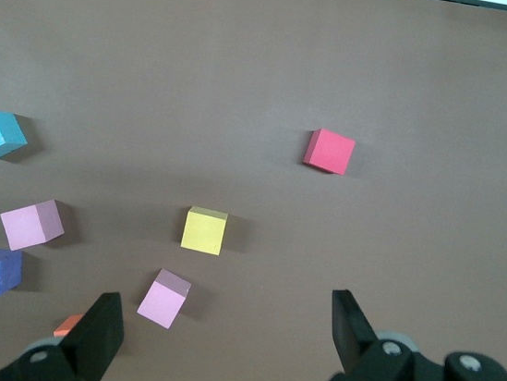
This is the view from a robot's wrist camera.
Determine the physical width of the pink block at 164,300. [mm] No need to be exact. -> 58 millimetres
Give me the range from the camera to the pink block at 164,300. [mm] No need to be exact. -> 574 millimetres
